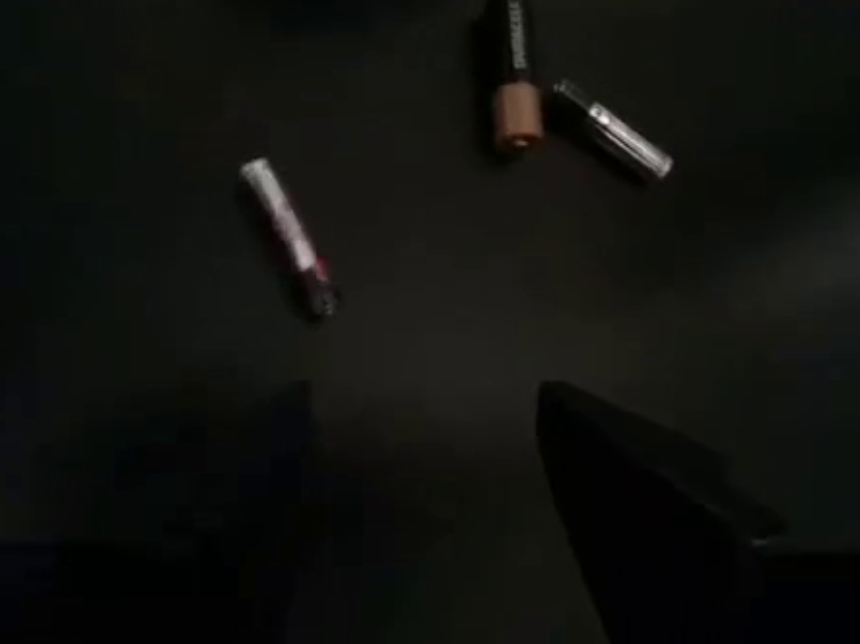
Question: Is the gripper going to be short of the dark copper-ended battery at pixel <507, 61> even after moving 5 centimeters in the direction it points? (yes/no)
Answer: yes

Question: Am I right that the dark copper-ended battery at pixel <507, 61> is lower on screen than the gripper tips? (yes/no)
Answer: No.

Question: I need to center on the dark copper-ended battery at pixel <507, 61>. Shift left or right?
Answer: The side of the gripper that the dark copper-ended battery at pixel <507, 61> is on is the right.

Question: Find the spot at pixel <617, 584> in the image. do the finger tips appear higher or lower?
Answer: The finger tips are higher in the image.

